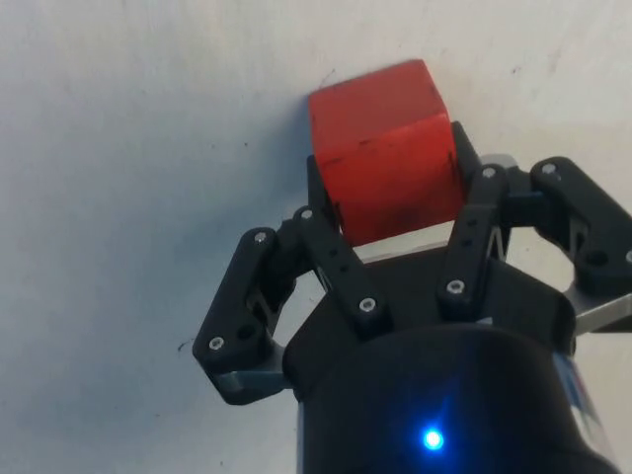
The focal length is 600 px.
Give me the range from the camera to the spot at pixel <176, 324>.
13.2 in

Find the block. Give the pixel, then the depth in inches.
<386, 148>, 8.3 in

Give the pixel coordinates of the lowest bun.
lowest bun not visible

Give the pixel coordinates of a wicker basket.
not in view

